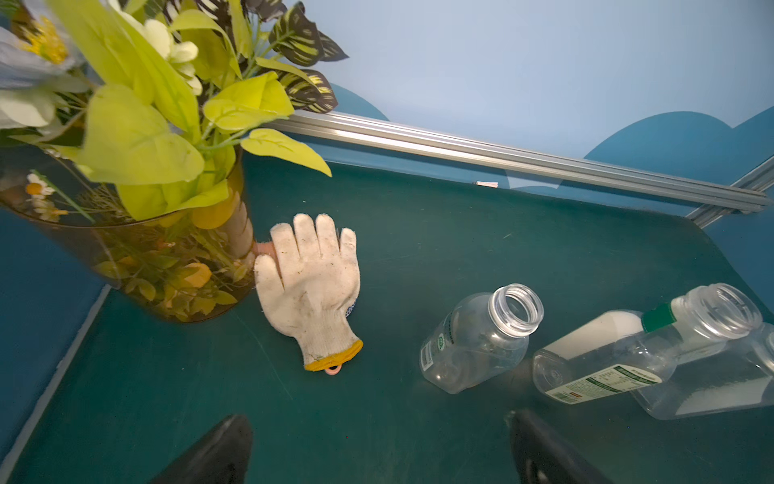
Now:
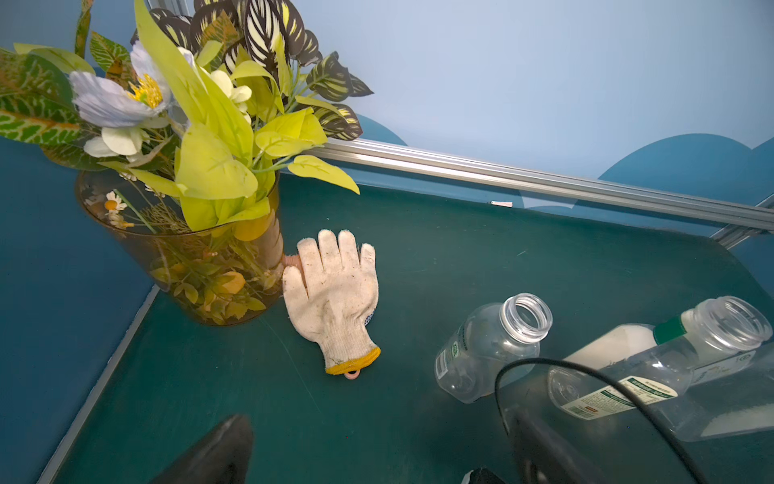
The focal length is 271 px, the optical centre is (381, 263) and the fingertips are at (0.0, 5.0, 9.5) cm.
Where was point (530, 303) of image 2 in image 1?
[520, 294]
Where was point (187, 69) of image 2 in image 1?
[100, 12]
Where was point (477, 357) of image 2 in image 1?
[464, 351]
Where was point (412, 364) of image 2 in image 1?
[396, 356]
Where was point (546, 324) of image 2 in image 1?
[537, 318]
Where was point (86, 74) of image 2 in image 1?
out of view
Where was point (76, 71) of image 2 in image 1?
out of view
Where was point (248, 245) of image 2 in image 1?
[212, 233]
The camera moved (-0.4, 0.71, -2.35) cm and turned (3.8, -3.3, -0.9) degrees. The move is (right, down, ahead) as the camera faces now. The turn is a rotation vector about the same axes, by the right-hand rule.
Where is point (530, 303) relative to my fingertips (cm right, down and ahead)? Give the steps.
Match in image 1: (520, 294)
Lens distortion: small
Without the rotation = (520, 294) rotated by (-3.8, 3.3, 0.9) degrees = (541, 316)
Parallax in y = 316 - 303 = 13 px
Pixels from centre = 316 - 263 = 53 px
Depth = (focal length · move down - pixels from centre · move ahead) / parallax = (271 · 0.71 - 53 · (-2.35)) / 13 = (192.41 - (-124.55)) / 13 = 316.96 / 13 = 24.4 cm
Right of the camera ≈ 13.4 cm
Down from the camera ≈ 3.3 cm
From the fingertips = (right, down, depth) - fingertips = (13.4, 3.3, 24.4) - (0.0, 5.0, 9.5) = (13.4, -1.7, 14.9) cm
Between the fingers? no
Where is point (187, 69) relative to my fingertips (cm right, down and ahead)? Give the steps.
Match in image 1: (100, 12)
Lens distortion: small
Without the rotation = (100, 12) rotated by (-3.8, 3.3, 0.9) degrees = (148, 52)
Parallax in x = 148 - 187 = -39 px
Pixels from centre = 148 - 381 = -233 px
Depth = (focal length · move right - pixels from centre · move ahead) / parallax = (271 · (-0.4) - (-233) · (-2.35)) / (-39) = (-108.4 - 547.55) / (-39) = -655.95 / (-39) = 16.8 cm
Right of the camera ≈ -12.1 cm
Down from the camera ≈ -11.3 cm
From the fingertips = (right, down, depth) - fingertips = (-12.1, -11.3, 16.8) - (0.0, 5.0, 9.5) = (-12.1, -16.3, 7.3) cm
Between the fingers? no
